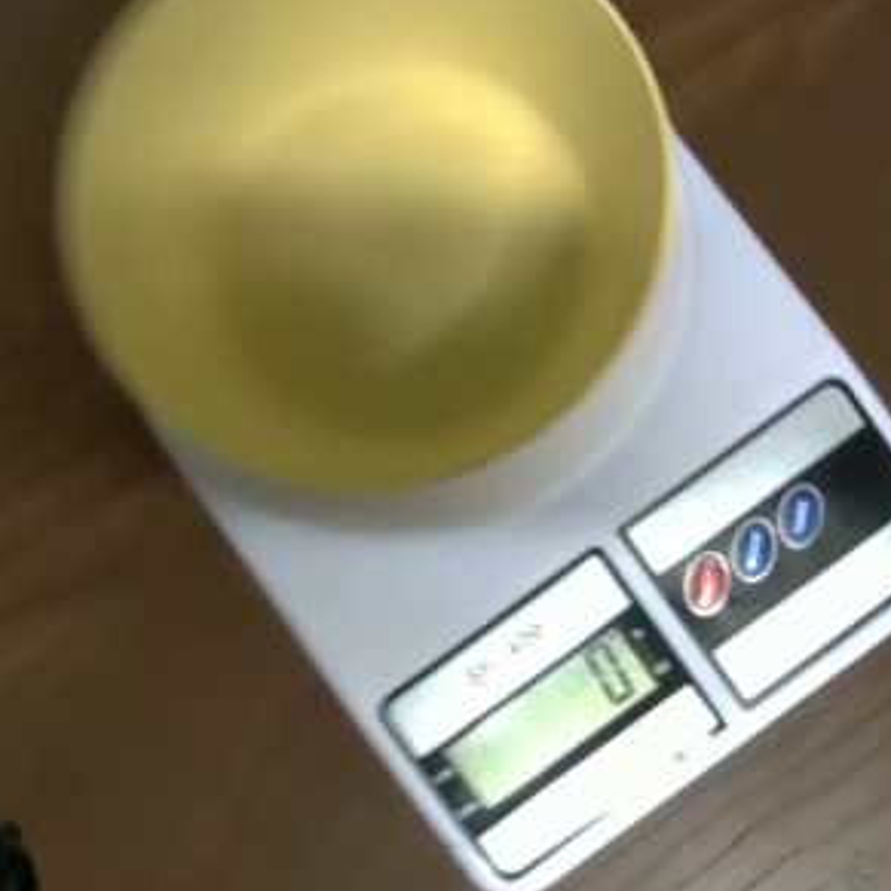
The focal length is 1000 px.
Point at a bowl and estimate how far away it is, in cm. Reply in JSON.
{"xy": [365, 200], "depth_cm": 23.3}
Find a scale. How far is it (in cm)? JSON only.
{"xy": [748, 338], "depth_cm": 25.0}
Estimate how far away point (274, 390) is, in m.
0.226
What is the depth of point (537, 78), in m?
0.220
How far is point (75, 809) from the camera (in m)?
0.264
